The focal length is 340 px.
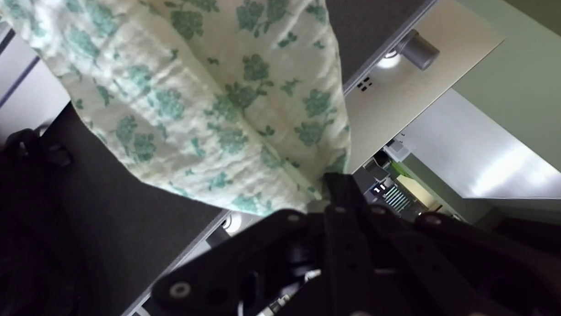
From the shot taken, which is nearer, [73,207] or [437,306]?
[437,306]

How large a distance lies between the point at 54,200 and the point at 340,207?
738 millimetres

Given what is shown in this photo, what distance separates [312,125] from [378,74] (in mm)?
773

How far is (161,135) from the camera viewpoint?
0.164m

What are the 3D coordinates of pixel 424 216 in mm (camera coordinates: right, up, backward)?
(52, -21, -122)

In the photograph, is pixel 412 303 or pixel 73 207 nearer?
pixel 412 303

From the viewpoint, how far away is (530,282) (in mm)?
96

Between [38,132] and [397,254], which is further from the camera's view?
[38,132]

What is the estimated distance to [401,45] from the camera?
789mm

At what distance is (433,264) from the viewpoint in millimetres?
90

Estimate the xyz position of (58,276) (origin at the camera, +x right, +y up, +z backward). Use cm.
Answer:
(-38.6, -20.6, -58.3)

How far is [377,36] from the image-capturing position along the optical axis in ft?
1.898

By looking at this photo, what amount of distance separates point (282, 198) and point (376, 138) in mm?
744

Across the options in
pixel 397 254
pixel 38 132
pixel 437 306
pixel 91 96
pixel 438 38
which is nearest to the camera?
pixel 437 306

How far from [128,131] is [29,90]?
0.629 m

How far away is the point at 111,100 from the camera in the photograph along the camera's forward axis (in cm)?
16.1

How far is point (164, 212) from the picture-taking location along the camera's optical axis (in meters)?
0.622

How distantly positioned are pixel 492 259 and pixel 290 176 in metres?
0.094

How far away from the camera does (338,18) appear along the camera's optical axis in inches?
23.65

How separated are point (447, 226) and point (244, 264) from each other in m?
0.072

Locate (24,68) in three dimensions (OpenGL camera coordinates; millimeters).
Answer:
(-454, 159, -595)

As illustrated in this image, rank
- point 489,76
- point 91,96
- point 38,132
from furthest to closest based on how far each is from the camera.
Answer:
1. point 489,76
2. point 38,132
3. point 91,96

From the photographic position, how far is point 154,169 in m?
0.166
